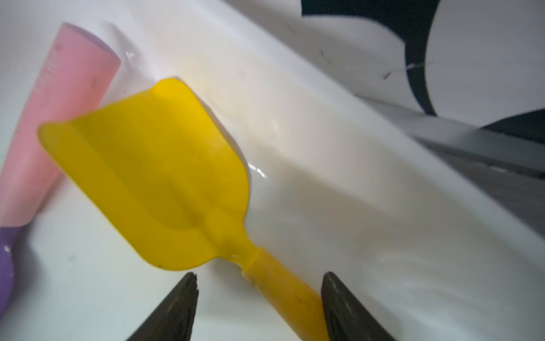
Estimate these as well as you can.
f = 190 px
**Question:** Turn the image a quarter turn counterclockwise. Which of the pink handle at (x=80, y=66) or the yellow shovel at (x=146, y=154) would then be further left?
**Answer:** the pink handle

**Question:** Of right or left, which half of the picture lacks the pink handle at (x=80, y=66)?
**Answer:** right

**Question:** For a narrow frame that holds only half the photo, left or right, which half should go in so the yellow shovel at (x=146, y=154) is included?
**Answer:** left

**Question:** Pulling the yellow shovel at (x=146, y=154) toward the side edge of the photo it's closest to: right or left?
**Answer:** left

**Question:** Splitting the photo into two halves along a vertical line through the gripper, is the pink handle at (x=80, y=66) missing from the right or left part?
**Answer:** right

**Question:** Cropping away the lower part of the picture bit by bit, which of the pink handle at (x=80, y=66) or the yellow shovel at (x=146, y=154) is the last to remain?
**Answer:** the pink handle

